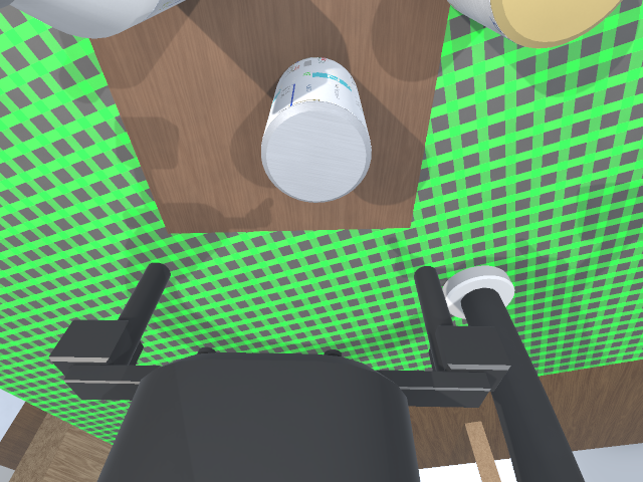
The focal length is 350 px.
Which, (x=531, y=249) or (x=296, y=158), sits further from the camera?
(x=531, y=249)

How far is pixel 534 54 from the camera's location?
0.294 m

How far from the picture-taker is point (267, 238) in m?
0.424

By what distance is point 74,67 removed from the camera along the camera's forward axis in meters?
0.298

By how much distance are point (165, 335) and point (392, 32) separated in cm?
51.5

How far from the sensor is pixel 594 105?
0.322 metres

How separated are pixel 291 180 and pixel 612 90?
0.988ft

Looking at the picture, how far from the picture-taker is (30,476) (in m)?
1.558

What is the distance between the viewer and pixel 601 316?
530 mm

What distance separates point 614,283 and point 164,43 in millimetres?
602

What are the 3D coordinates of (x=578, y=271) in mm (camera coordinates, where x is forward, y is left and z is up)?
(465, -338, -40)

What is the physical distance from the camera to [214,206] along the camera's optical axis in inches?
15.46

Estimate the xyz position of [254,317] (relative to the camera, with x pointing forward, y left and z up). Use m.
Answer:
(0.526, 0.099, -0.114)

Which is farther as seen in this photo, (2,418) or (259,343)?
(2,418)

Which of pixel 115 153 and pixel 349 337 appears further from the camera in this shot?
pixel 349 337

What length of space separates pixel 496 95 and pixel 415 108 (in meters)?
0.072

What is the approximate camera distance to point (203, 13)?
0.897 ft
